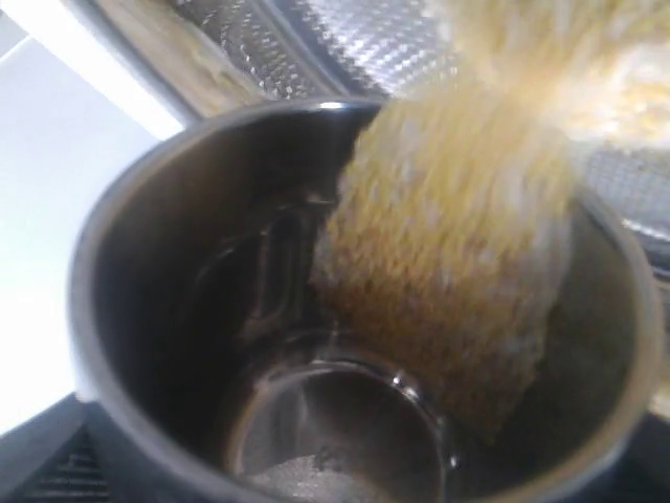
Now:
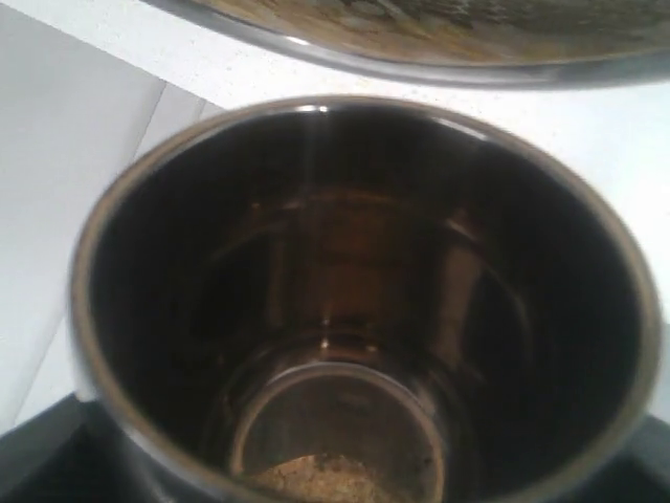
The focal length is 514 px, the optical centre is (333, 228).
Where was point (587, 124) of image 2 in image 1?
out of view
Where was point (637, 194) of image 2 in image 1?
out of view
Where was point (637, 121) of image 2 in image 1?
out of view
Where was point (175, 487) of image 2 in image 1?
on the gripper
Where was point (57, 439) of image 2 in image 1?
on the gripper
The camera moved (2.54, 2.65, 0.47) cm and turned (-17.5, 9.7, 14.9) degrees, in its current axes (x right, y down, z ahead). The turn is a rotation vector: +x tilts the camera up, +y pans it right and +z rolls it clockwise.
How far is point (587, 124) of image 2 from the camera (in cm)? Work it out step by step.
In image 1: out of view, so can't triangulate
Depth by eye ≈ 24.5 cm
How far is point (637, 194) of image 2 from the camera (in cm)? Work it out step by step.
In image 1: out of view, so can't triangulate
Depth by eye ≈ 29.9 cm
